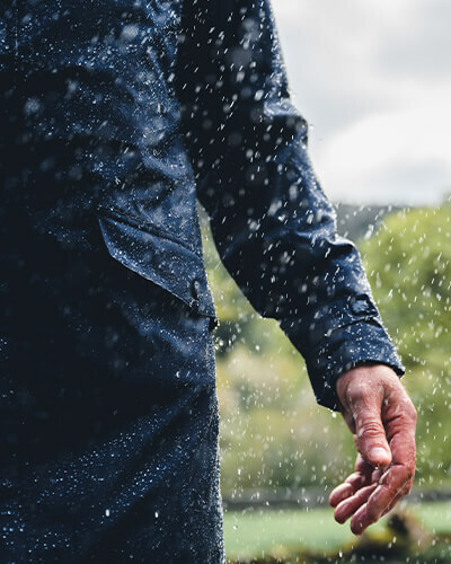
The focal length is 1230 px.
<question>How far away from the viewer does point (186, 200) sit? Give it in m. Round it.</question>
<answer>1.3</answer>
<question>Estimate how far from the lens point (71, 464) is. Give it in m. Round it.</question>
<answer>1.2</answer>
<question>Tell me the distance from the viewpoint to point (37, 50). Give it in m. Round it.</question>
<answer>1.2</answer>
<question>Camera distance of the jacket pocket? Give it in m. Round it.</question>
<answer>1.2</answer>
